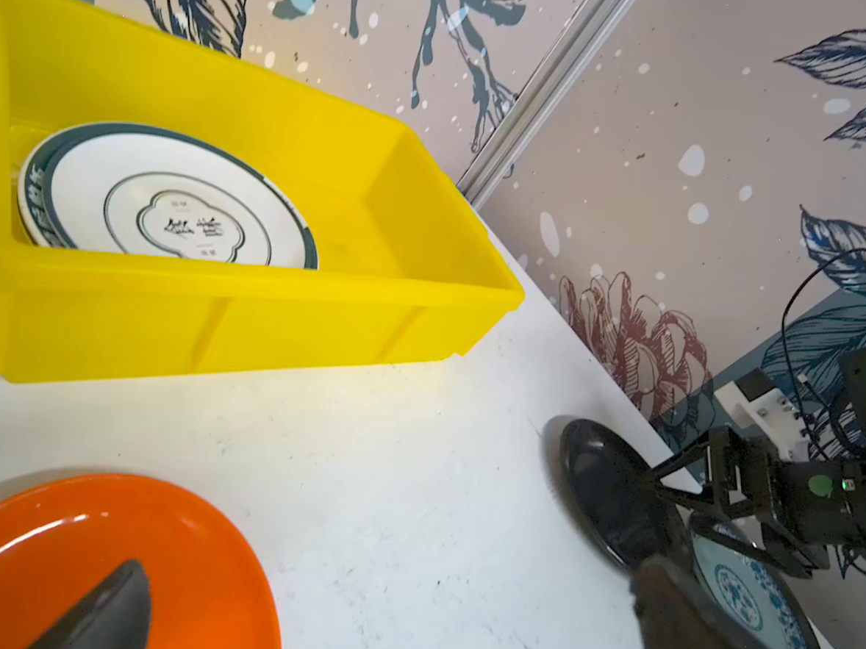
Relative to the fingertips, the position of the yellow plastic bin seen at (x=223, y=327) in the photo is higher.
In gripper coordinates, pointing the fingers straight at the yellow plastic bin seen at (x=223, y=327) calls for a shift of 3.8 in left and 2.1 in down.
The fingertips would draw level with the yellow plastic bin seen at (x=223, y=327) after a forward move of 7.3 in.
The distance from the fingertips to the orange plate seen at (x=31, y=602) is 7.5 in.
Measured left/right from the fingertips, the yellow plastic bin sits 3.8 in left.
